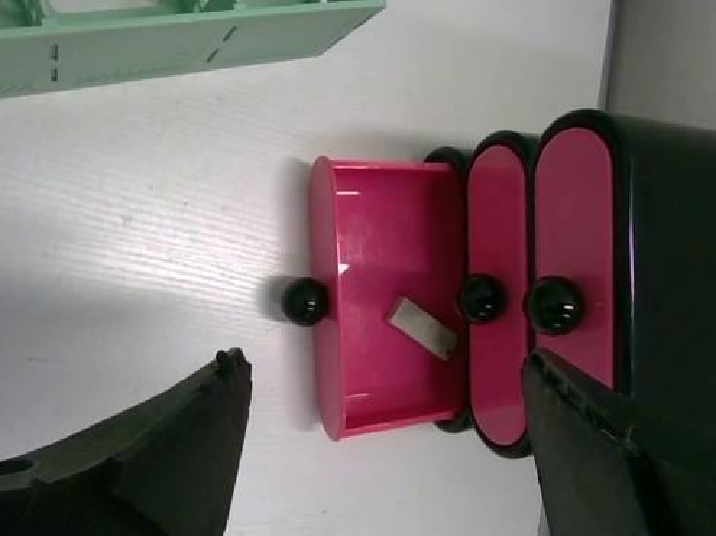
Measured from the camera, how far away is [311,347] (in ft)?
1.251

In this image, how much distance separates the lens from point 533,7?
472 millimetres

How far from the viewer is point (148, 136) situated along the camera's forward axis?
1.091ft

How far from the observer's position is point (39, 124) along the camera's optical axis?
1.010ft

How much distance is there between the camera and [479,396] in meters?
0.355

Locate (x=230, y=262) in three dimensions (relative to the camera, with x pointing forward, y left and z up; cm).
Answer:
(35.5, 7.8, 0.4)

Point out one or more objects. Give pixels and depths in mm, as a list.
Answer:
- open drawer (378, 230): 392 mm

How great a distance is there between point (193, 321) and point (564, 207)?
22.2 cm

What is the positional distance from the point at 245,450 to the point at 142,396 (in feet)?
0.239

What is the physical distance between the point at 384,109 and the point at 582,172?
17.0 cm

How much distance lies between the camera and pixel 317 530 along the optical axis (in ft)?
1.268

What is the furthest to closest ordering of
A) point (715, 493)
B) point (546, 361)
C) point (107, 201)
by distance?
point (107, 201), point (546, 361), point (715, 493)

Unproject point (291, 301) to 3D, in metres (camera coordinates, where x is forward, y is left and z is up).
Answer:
(0.347, 0.040, -0.020)

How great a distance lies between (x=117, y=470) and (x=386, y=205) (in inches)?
12.91

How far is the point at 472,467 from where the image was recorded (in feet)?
1.470

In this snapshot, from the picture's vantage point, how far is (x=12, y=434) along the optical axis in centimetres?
30.4

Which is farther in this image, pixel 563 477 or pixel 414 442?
pixel 414 442

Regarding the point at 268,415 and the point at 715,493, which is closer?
the point at 715,493
